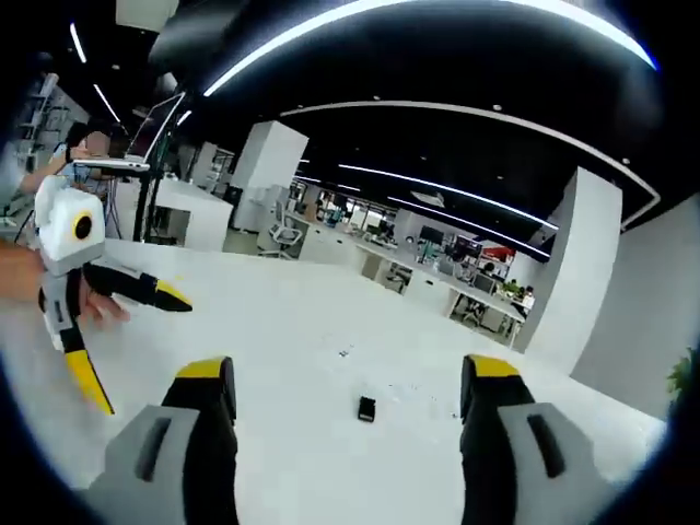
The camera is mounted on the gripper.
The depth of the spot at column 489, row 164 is 113.1 inches.
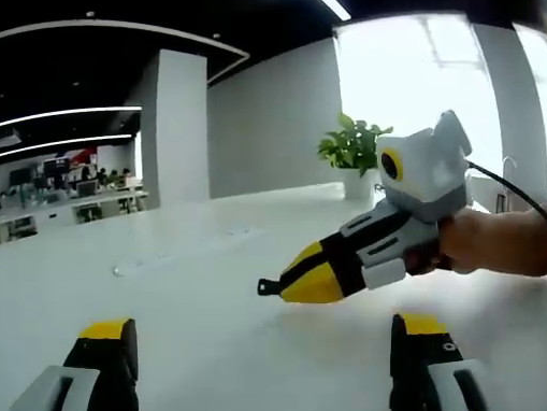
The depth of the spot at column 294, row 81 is 100.3 inches.
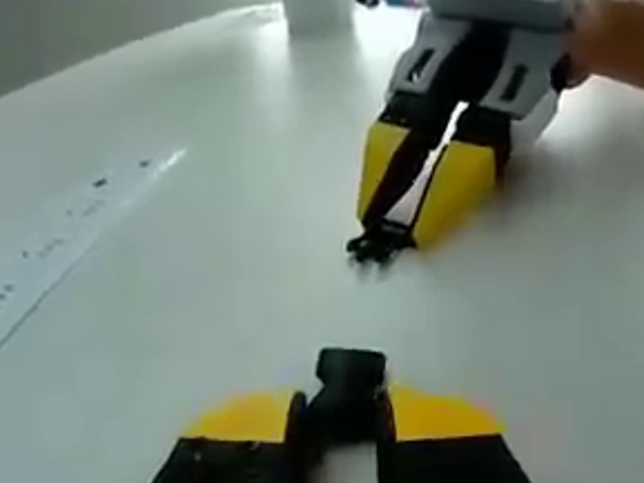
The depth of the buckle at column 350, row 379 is 5.2 inches.
